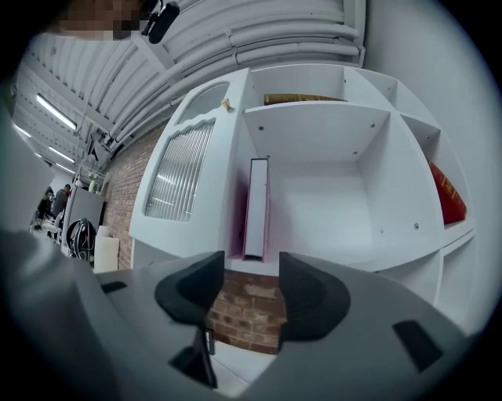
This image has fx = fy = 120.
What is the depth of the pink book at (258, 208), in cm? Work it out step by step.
Actual size ≈ 3.1 cm
Endpoints: (247, 207), (268, 209)
Apparent size = √((268 - 247)² + (209 - 207)²) = 21 px
Distance = focal length × actual size / apparent size = 120 × 3.1 / 21 = 17.7 cm
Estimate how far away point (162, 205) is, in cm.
22.2
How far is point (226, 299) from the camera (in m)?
0.400
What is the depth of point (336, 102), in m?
0.193
